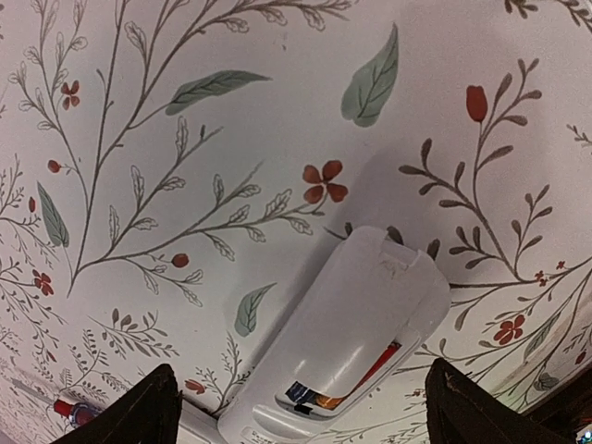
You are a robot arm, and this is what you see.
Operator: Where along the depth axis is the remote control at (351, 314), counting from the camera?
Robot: Maybe 3.5 in.
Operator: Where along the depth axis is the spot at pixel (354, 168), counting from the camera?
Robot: Maybe 3.7 in.
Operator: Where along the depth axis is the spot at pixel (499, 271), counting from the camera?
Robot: Maybe 3.9 in.
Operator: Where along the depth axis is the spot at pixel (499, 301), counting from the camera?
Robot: Maybe 4.1 in.
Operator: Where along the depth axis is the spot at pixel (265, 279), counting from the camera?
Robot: Maybe 4.4 in.
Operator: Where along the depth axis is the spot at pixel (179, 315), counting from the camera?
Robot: Maybe 5.0 in.
